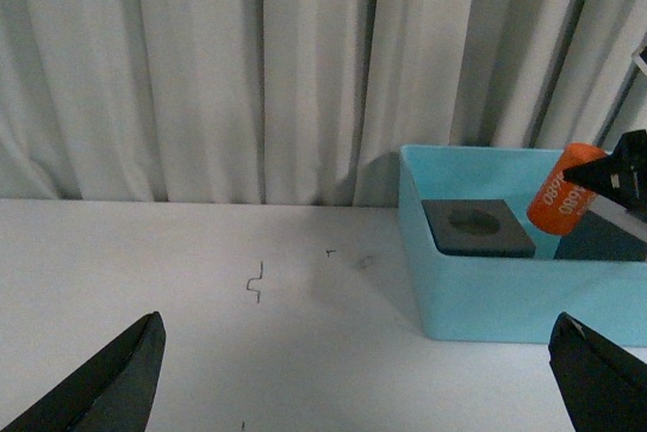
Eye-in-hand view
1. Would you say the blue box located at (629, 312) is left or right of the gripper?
It's right for the blue box located at (629, 312).
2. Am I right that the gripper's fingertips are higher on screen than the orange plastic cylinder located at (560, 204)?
Nope.
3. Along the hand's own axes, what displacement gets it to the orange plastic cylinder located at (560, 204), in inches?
Go 9.2 in to the right, 5.6 in down and 12.4 in forward.
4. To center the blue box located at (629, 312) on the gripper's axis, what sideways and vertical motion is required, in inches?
Aligning the claw with the blue box located at (629, 312) in gripper coordinates takes 10.8 in to the right and 8.1 in down.
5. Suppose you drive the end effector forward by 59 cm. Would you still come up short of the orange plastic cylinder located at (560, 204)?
Nope
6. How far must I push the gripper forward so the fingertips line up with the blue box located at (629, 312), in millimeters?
Around 236 mm to go.
